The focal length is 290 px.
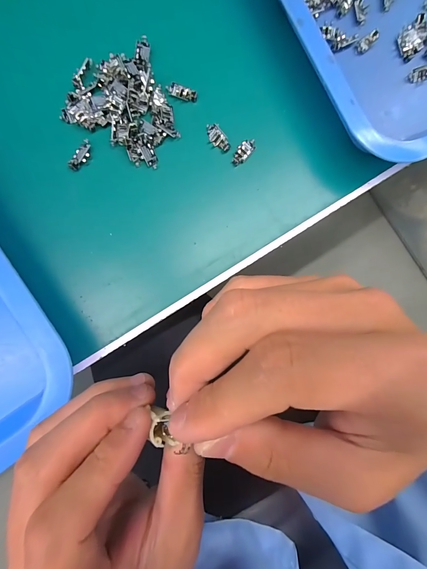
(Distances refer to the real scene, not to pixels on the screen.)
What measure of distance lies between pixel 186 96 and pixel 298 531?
0.405 metres

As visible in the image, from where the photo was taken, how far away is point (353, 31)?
0.880 feet

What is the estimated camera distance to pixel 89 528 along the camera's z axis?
0.312 ft

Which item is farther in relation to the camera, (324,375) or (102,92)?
(102,92)

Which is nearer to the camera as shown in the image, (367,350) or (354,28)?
(367,350)

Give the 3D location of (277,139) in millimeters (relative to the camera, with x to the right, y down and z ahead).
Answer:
(57, -128, 257)

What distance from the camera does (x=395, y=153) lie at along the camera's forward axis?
0.749 feet

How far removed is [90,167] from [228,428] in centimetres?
23.1

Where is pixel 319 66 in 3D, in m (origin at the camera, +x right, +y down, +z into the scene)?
(0.084, -0.172, 0.229)

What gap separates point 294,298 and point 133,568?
0.411ft

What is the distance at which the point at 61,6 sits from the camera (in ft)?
0.898

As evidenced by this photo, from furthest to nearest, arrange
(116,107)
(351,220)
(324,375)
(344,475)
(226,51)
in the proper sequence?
(351,220), (226,51), (116,107), (344,475), (324,375)

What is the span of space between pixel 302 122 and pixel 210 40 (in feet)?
0.389

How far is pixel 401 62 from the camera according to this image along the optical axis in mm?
271

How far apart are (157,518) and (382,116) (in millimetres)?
342

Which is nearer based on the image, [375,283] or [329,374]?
[329,374]

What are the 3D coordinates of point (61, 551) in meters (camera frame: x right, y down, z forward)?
(-0.046, 0.081, 0.089)

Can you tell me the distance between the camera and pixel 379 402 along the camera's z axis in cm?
7.9

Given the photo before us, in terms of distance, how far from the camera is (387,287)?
1055mm

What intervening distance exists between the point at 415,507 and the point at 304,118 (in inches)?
12.92

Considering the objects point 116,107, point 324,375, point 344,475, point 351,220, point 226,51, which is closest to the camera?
point 324,375

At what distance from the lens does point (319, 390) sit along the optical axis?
0.077 metres

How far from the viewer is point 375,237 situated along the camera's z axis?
1.037m
